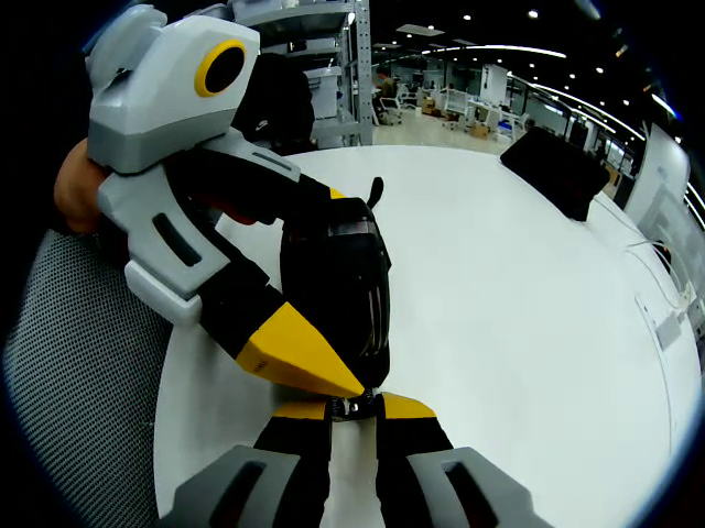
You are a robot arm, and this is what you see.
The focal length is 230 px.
<question>Out of the point at (529, 300) and the point at (502, 381), which is closer in?</question>
<answer>The point at (502, 381)</answer>
<question>What depth would a depth sensor at the camera report for the blade at (358, 406)?</question>
<answer>11.3 centimetres</answer>
<question>Between the point at (163, 210) and the point at (194, 343), which is nearer the lens?</question>
<answer>The point at (163, 210)</answer>
<question>Given 10 centimetres, is the point at (231, 388) nearer the camera than that? Return a boolean.</question>
<answer>False</answer>
<question>the camera and the point at (435, 92) less than 500 centimetres apart? Return a boolean.</question>
<answer>True</answer>
